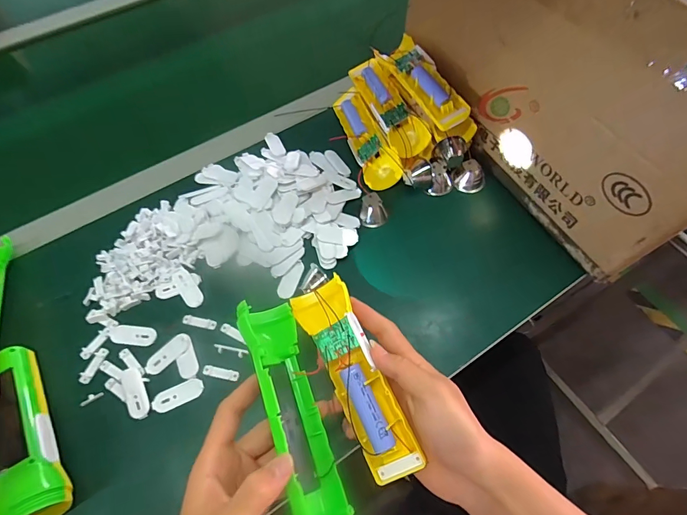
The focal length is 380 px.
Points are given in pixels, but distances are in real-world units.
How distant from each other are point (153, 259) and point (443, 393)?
355 millimetres

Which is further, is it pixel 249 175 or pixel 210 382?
pixel 249 175

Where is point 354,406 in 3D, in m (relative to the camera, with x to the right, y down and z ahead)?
(0.008, 0.115, 0.291)

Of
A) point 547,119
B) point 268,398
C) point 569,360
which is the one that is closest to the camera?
point 268,398

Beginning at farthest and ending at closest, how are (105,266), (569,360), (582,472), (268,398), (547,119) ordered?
(569,360), (582,472), (105,266), (547,119), (268,398)

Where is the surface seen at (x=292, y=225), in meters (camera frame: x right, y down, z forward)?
(-0.062, -0.039, 0.457)

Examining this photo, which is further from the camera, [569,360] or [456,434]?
[569,360]

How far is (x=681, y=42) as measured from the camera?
261 millimetres

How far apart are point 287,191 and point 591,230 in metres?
0.34

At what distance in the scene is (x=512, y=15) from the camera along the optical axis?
14.53 inches

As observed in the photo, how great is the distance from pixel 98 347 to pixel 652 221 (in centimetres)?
55.9

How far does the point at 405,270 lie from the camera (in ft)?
1.60

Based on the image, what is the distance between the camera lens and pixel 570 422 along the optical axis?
1.03 m

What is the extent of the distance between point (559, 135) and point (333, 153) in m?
0.27

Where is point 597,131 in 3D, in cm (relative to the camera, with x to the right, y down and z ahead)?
(23.1, -11.6, 34.6)

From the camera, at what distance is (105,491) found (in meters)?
0.35

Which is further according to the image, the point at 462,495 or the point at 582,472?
the point at 582,472

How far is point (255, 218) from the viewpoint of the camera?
456mm

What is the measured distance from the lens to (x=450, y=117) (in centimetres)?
45.4

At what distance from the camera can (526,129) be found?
41.8cm

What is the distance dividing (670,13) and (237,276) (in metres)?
0.44

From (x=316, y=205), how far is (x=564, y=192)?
27.9 cm

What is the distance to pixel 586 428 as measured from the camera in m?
1.01
